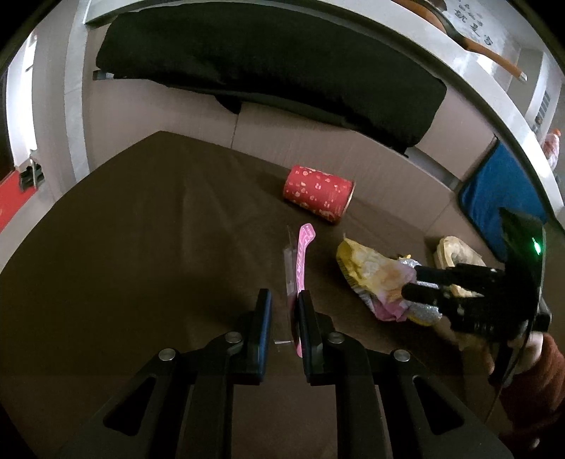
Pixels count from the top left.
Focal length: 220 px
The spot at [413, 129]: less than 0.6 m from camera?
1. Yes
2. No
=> 1
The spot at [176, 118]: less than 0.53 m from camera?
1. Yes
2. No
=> 1
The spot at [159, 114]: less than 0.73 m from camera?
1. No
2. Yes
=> 2
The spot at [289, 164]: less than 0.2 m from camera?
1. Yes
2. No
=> 2
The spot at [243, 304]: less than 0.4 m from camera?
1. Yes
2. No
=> 1
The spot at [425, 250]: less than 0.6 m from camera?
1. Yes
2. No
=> 1
